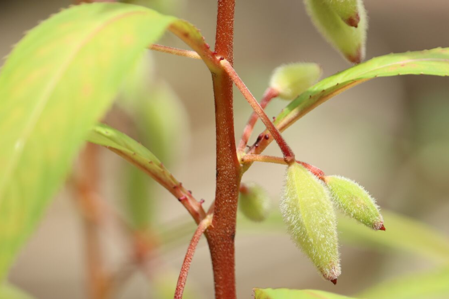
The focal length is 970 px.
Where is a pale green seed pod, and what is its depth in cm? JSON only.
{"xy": [311, 219], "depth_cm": 11.7}
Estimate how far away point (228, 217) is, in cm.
12.2
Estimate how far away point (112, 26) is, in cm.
10.3
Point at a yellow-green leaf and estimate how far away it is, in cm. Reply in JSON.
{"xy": [132, 153], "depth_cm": 12.3}
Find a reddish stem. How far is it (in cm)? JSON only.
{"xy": [96, 264], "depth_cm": 21.0}
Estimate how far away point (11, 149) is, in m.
0.098
